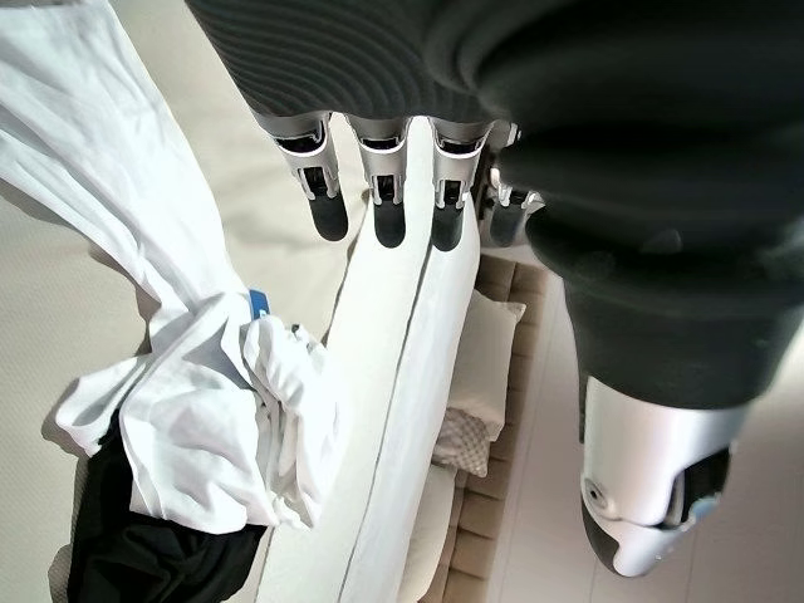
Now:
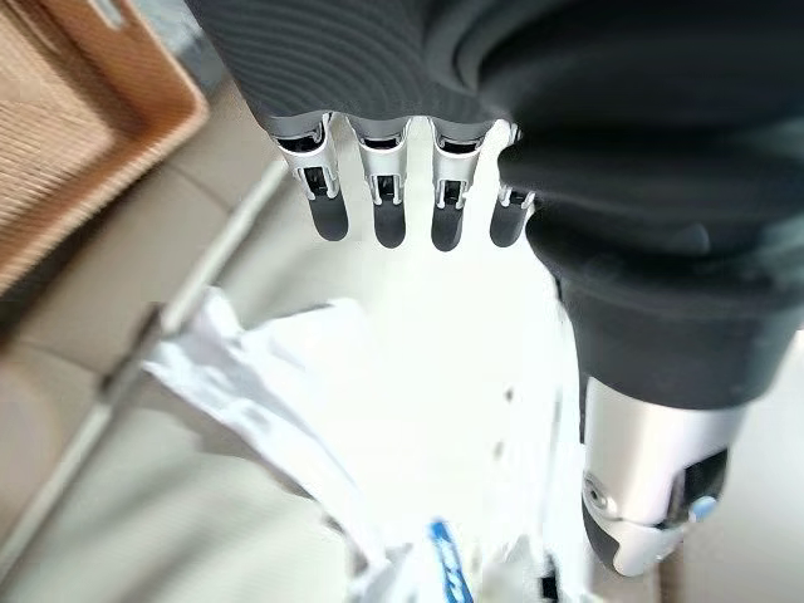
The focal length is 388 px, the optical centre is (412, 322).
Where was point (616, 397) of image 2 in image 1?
on the gripper
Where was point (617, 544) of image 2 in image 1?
on the gripper
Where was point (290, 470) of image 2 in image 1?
[36, 196]
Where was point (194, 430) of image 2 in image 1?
out of view
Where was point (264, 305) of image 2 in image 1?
out of view
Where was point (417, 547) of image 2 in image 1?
[228, 301]
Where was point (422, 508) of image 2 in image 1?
[241, 273]
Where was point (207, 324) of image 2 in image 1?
out of view
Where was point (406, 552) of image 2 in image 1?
[214, 304]
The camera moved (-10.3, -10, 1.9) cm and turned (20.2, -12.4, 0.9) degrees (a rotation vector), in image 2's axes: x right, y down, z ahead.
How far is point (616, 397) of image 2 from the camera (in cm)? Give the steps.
Match in image 1: it moves with the camera, so can't triangulate
Estimated depth ≈ 6.1 cm
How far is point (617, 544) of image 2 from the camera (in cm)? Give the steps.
Match in image 1: it moves with the camera, so can't triangulate
Estimated depth ≈ 7.4 cm
